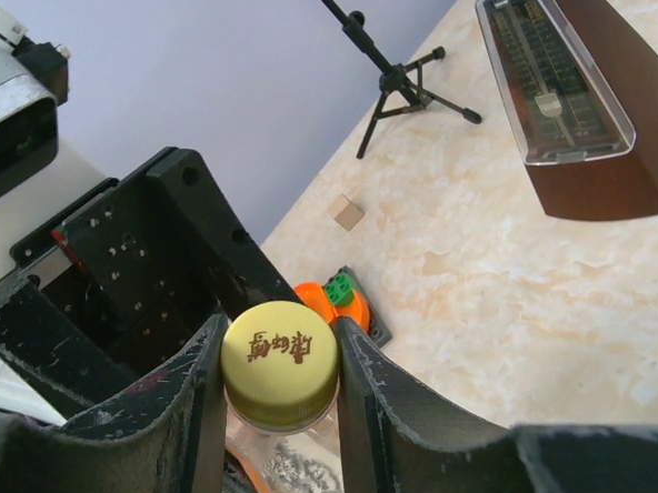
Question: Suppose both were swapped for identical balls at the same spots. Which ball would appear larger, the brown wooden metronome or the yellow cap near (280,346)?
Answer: The yellow cap

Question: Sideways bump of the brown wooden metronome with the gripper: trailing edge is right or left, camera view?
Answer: Left

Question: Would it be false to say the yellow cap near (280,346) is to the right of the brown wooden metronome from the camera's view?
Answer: Yes

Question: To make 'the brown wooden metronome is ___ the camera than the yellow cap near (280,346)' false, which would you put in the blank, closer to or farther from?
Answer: Closer to

